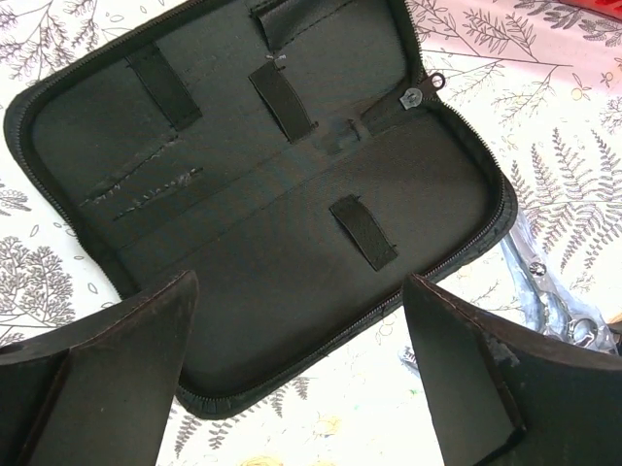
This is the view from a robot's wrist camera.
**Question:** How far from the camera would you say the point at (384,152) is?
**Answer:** About 22 centimetres

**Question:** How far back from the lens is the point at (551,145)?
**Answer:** About 25 centimetres

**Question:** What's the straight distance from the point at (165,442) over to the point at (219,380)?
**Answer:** About 8 centimetres

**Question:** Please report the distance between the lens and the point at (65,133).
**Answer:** About 18 centimetres

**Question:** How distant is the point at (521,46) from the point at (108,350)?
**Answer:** About 28 centimetres

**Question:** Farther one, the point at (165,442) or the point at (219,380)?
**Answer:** The point at (165,442)

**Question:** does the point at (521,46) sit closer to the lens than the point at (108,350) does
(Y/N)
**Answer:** N

